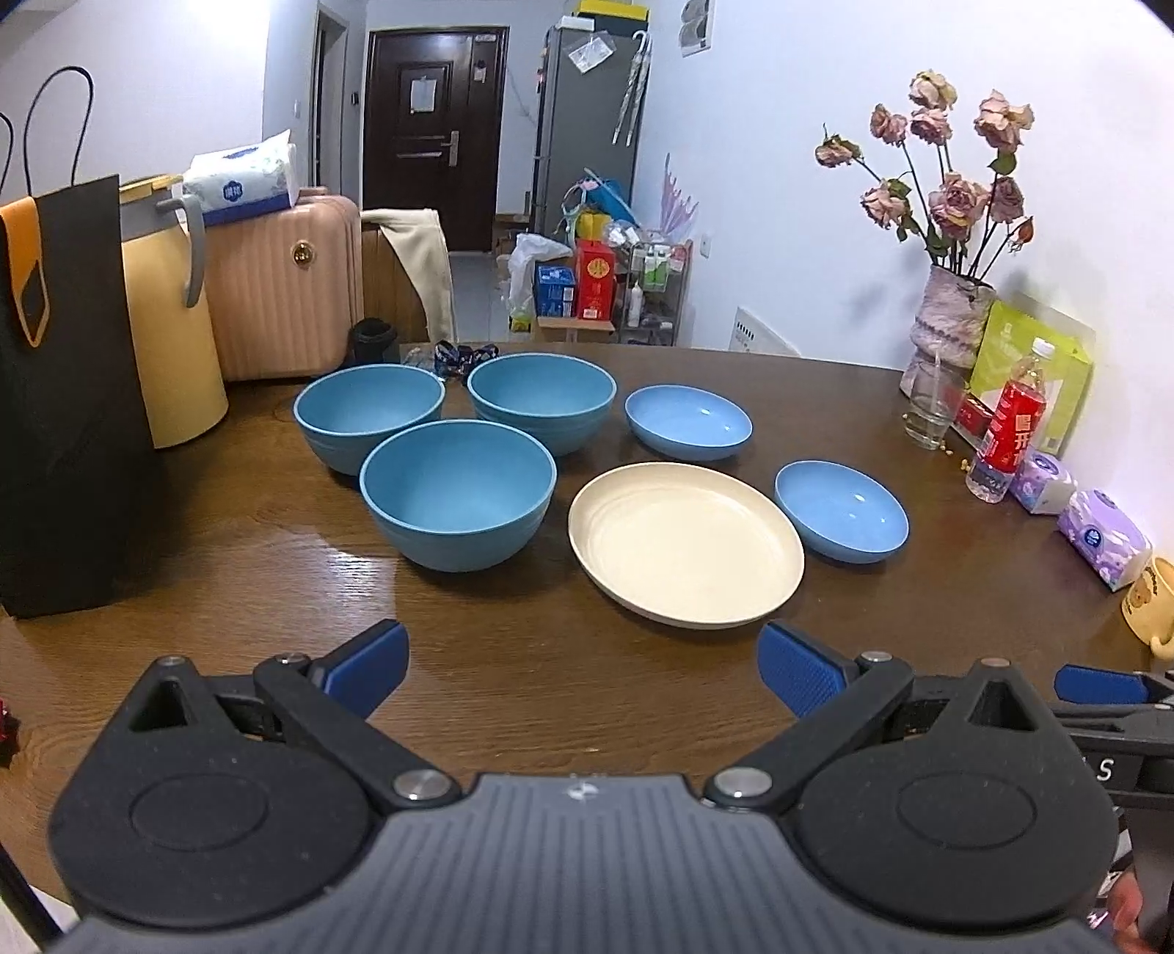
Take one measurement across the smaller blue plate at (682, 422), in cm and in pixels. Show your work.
Real size ≈ 14.5 cm
Opposite edges: (625, 406), (747, 441)
Size in the image = √((747 − 625)² + (441 − 406)²) = 127 px
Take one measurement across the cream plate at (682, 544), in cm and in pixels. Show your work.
Real size ≈ 19.9 cm
Opposite edges: (569, 511), (800, 579)
Size in the image = √((800 − 569)² + (579 − 511)²) = 241 px
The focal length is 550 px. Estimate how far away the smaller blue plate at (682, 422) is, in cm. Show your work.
Distance = focal length × real size ÷ size in the image = 550 × 14.5 ÷ 127 = 62.8 cm
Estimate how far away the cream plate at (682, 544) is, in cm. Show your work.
Distance = focal length × real size ÷ size in the image = 550 × 19.9 ÷ 241 = 45.4 cm
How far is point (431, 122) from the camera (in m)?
3.816
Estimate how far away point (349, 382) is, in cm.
54.0
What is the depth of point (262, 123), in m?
1.897
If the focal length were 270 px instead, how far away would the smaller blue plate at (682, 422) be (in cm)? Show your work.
Distance = focal length × real size ÷ size in the image = 270 × 14.5 ÷ 127 = 30.8 cm
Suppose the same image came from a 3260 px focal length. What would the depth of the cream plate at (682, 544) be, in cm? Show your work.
Distance = focal length × real size ÷ size in the image = 3260 × 19.9 ÷ 241 = 269.2 cm
